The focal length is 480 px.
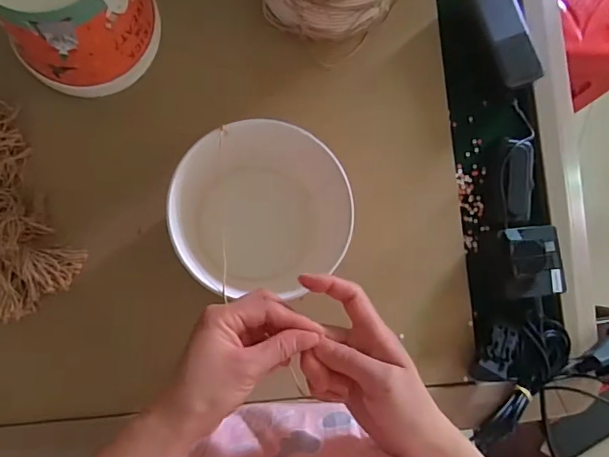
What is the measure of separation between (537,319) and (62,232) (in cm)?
55.4

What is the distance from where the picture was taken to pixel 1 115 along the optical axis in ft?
1.629

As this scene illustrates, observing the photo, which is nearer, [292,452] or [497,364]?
[292,452]

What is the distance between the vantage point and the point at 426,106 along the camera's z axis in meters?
0.601

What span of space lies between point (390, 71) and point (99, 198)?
386mm

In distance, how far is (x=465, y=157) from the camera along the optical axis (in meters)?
0.614

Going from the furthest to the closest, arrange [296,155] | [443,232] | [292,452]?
1. [443,232]
2. [296,155]
3. [292,452]

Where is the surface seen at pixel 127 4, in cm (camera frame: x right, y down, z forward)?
(-17.4, -21.8, 45.2)

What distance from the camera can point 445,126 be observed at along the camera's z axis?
602 millimetres

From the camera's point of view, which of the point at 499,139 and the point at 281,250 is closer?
the point at 281,250

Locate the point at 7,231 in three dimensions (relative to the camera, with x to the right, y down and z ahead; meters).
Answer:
(-0.309, 0.003, 0.477)

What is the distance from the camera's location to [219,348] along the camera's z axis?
321 mm

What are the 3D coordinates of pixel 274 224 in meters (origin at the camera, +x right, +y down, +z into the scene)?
(-0.034, -0.004, 0.531)

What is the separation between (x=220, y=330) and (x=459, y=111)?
0.443 meters

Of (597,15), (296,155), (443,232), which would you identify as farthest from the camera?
(597,15)

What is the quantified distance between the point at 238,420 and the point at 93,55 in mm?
384

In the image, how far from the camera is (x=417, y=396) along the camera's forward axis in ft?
1.109

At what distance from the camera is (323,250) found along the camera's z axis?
529 millimetres

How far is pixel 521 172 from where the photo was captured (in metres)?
0.597

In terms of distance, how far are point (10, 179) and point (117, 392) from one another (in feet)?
0.908

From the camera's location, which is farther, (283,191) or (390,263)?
(390,263)

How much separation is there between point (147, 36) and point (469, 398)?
1.788 ft

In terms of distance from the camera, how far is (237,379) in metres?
0.320
